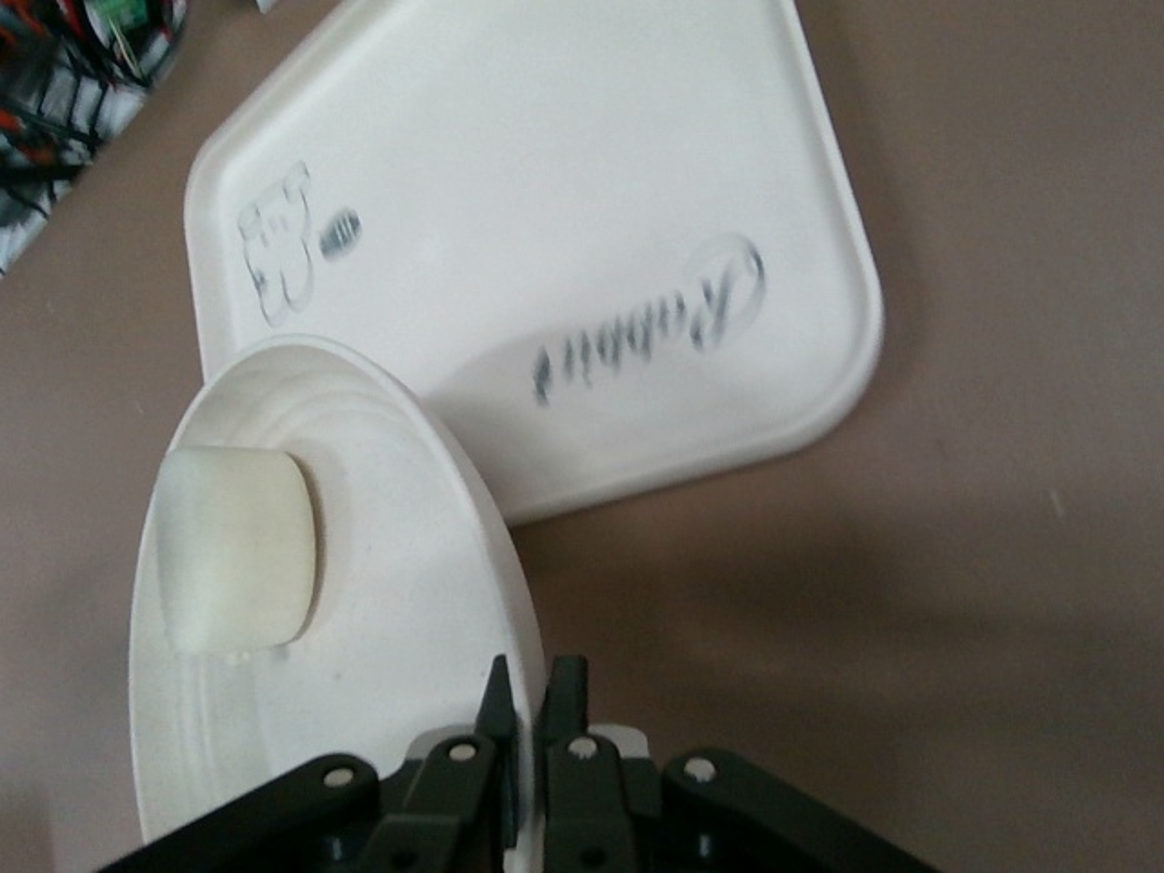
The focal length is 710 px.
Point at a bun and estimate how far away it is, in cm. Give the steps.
Position in the image: (239, 548)
Edge pixels: (227, 447), (247, 653)
Size in the image = sqrt((247 - 227)^2 + (653 - 447)^2) = 207 px
Real size ≈ 6.7 cm
Depth = focal length * real size / size in the image = 710 * 6.7 / 207 = 23.0 cm
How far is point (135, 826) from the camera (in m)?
0.414
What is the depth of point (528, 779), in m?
0.127
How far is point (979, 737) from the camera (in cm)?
16.5
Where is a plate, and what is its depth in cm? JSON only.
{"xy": [384, 548], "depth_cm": 21.4}
